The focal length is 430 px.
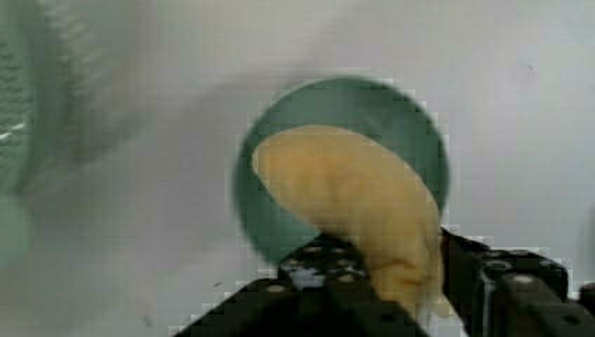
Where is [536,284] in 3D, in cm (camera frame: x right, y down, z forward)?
(6.0, 3.1, 11.2)

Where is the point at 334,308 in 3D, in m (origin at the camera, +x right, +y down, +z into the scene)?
(0.007, 0.033, 0.098)

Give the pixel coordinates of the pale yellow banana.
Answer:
(351, 195)

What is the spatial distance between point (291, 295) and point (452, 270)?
6.7 cm

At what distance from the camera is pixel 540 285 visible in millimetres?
112

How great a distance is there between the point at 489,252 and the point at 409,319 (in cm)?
6.2

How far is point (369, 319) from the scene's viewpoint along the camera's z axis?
0.085m

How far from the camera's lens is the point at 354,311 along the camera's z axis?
8.9 centimetres

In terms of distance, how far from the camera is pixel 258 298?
0.101 metres

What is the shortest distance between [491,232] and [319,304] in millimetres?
230

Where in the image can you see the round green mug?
[337, 106]

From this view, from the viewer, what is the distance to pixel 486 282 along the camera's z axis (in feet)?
0.402

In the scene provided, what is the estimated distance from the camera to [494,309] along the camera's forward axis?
0.120 m

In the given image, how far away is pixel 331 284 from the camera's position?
109mm

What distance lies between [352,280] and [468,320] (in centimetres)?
4.7

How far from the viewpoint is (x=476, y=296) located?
129mm
